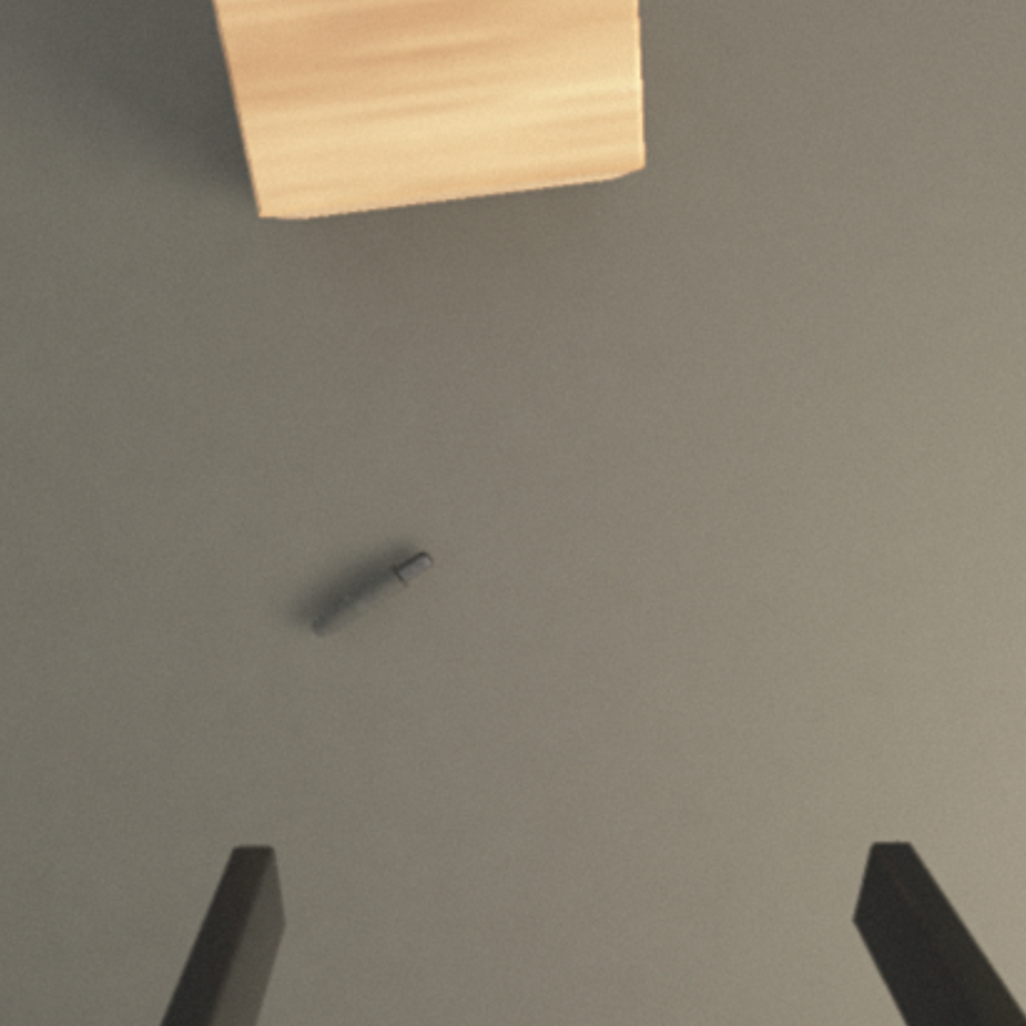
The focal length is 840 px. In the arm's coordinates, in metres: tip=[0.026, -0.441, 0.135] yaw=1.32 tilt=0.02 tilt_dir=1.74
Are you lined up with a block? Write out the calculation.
Block: pixel (437, 70)
Going straight down, the gripper lands at: (514, 501)
Gap right in the image ≈ -0.020 m
Gap up in the image ≈ 0.104 m
Image right, in the arm's axes = (cos(yaw), sin(yaw)) = (cos(1.32), sin(1.32)) = (0.248, 0.969)
Image up, in the arm's axes = (-sin(yaw), cos(yaw)) = (-0.969, 0.248)
Move = gap right × image right + gap up × image up = -0.020 × (0.248, 0.969) + 0.104 × (-0.969, 0.248) = (-0.106, 0.006) m
New position = tip + move = (0.026, -0.441) + (-0.106, 0.006) = (-0.080, -0.435) m
Distance to move = √((-0.106)² + 0.006²) = 0.106 m
Lined up (within 0.02 m)? 0.106 ≥ 0.02, so no
